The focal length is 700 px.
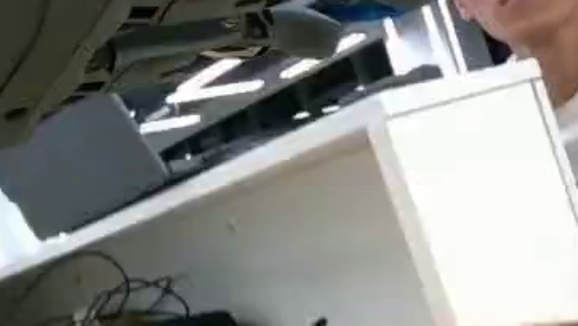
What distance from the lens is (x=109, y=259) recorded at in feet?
3.414

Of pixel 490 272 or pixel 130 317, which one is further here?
pixel 130 317

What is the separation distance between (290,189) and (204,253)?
0.183 metres

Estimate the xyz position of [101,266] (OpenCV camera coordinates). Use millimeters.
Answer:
(-264, 152, 1056)

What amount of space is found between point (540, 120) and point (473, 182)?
0.116 m

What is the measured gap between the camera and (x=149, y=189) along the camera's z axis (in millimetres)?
635

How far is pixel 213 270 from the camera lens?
898 mm

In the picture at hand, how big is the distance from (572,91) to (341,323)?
39.8cm

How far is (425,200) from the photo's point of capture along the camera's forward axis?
0.425 metres

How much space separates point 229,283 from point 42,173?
253mm

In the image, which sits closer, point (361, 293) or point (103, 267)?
point (361, 293)

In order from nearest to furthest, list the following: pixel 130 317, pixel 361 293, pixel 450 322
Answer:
1. pixel 450 322
2. pixel 361 293
3. pixel 130 317

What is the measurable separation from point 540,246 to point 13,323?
3.021 feet

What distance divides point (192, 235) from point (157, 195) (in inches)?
11.07

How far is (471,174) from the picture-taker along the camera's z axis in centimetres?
46.1

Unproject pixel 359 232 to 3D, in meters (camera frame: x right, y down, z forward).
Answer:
(0.075, 0.073, 0.729)

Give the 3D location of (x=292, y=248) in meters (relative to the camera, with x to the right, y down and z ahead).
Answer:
(0.005, 0.098, 0.797)

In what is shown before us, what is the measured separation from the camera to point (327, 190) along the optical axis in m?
0.746

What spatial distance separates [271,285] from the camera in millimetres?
832

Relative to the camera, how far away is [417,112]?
44.1cm

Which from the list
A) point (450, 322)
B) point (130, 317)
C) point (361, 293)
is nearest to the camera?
point (450, 322)

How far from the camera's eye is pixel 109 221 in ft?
2.323
